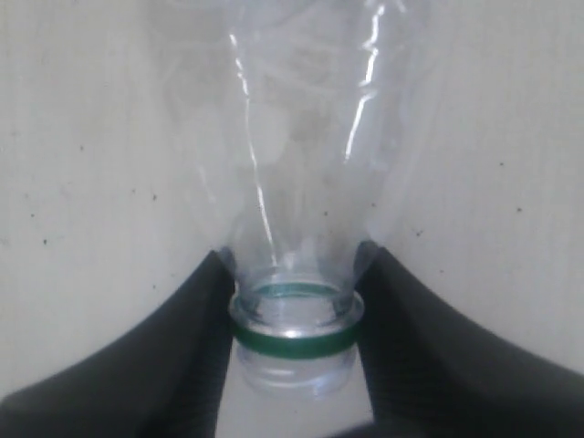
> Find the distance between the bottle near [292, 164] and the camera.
About 12.6 centimetres
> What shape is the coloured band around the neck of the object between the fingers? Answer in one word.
Ring
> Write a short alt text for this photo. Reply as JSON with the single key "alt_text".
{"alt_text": "A clear plastic bottle with a green neck ring, its neck between two dark gripper fingers, above a pale speckled surface"}
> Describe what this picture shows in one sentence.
A clear, empty-looking plastic bottle with a green ring on its neck lies between two dark gripper fingers, against a whitish surface dotted with small dark specks.
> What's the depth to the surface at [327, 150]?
About 12.5 centimetres
